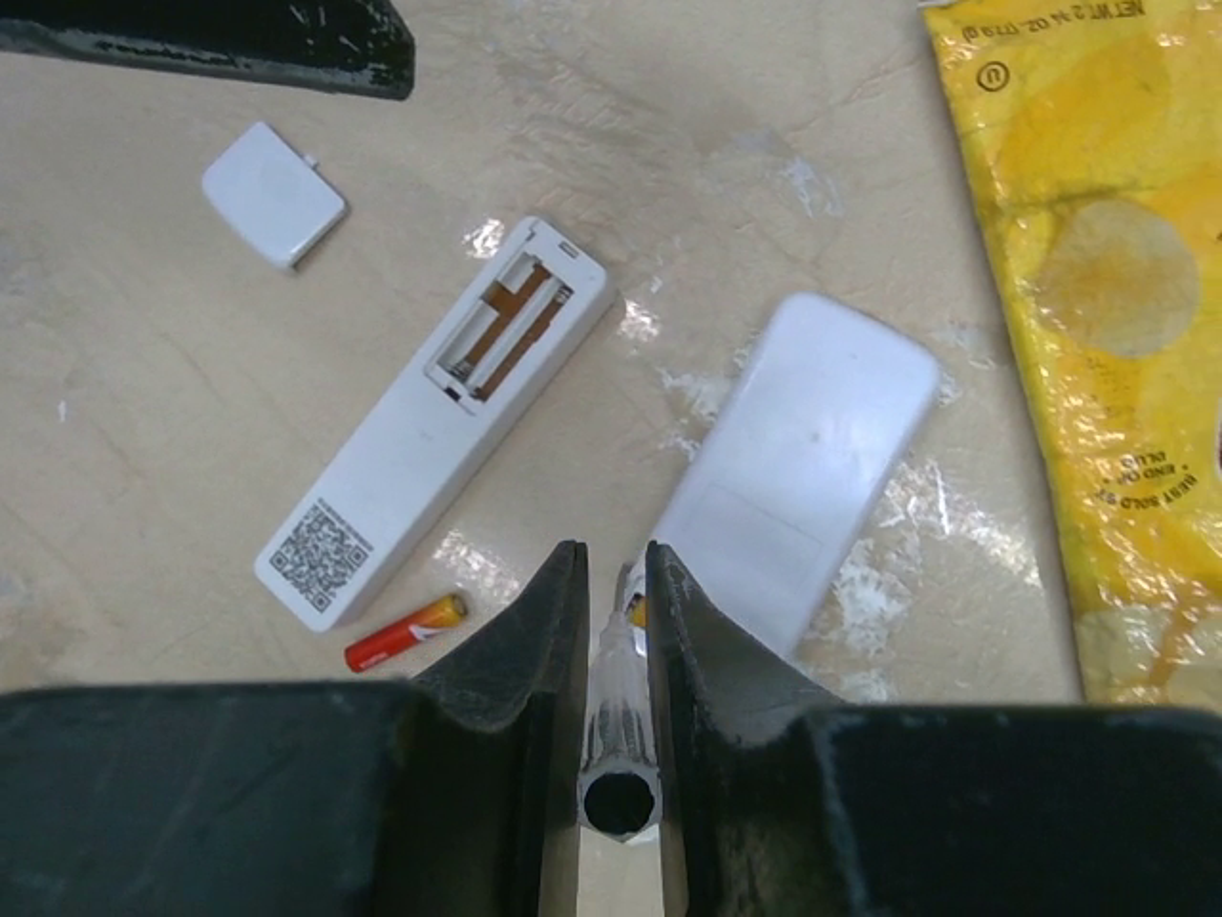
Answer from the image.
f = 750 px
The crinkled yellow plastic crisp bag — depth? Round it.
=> Its depth is about 22 cm.
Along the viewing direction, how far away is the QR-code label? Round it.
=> About 24 cm.
